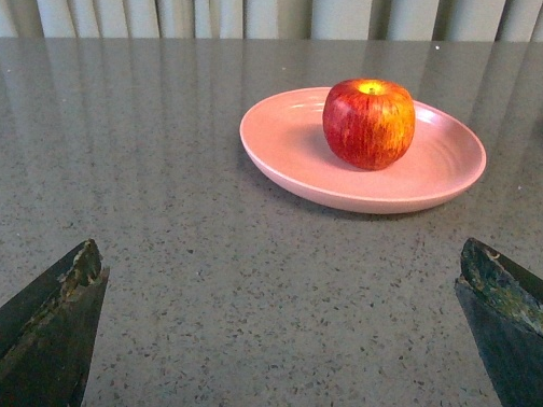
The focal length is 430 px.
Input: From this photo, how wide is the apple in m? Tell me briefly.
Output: 0.068 m wide.
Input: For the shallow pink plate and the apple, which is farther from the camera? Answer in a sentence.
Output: It's the shallow pink plate.
